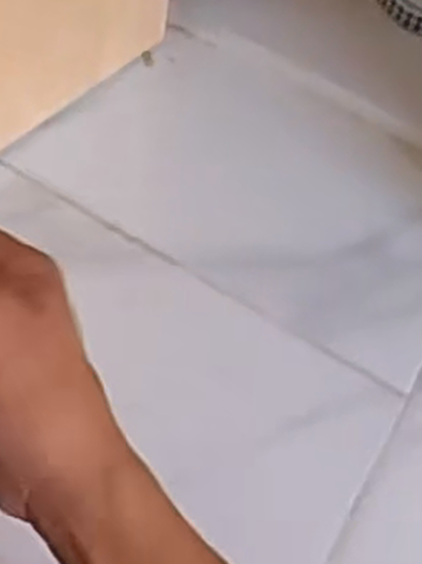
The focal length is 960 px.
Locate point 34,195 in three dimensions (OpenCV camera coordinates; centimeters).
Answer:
(-13.6, -6.6, 73.5)

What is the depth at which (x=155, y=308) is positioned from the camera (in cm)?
71.4

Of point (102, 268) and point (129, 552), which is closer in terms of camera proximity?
point (129, 552)

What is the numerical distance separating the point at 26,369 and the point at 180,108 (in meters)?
0.49

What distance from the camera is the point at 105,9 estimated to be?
70.6cm

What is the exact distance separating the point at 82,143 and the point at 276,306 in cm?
20.6

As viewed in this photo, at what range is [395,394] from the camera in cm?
70.6

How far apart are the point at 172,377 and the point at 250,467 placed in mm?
85

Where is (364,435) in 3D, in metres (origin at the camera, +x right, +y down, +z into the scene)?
(0.107, 0.107, 0.689)

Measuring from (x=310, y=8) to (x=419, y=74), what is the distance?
0.11 meters

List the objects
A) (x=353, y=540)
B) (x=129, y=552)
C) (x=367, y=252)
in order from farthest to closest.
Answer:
1. (x=367, y=252)
2. (x=353, y=540)
3. (x=129, y=552)

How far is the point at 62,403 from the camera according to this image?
356 millimetres

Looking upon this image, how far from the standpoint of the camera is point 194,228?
0.77 meters

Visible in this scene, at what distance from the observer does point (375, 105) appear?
80.3 centimetres

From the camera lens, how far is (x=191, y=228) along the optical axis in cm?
76.8

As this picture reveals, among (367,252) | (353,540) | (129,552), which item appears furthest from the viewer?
(367,252)

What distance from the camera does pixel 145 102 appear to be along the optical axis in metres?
0.80

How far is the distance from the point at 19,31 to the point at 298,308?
0.29 meters

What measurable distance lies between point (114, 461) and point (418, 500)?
0.36 metres

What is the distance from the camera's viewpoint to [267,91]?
0.81 m

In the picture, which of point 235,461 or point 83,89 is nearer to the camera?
point 235,461

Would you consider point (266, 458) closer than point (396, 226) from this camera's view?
Yes

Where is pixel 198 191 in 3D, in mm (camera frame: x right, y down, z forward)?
(-10, -74, 780)
